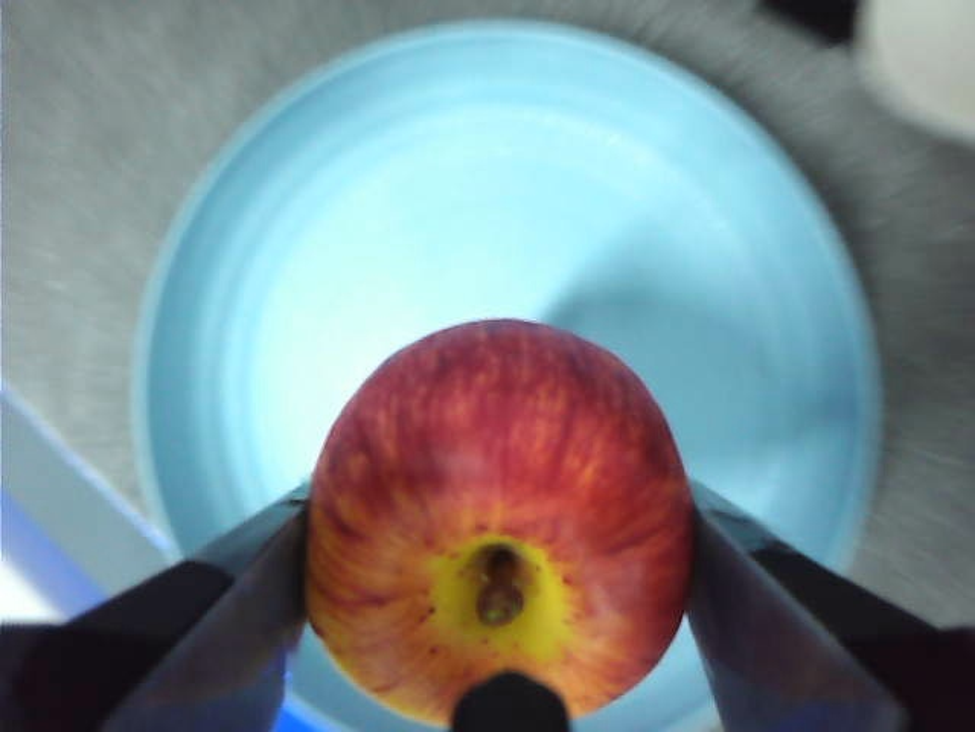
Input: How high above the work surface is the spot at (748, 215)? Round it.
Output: ~2 cm
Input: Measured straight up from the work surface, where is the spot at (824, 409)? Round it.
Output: ~2 cm
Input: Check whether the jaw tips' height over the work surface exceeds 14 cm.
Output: No
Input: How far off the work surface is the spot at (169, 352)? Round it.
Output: ~2 cm
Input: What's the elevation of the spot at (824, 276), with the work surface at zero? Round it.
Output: ~3 cm
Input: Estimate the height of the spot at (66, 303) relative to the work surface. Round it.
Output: ~0 cm
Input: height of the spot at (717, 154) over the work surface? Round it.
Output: ~2 cm
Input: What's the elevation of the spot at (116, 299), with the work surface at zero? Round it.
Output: ~0 cm
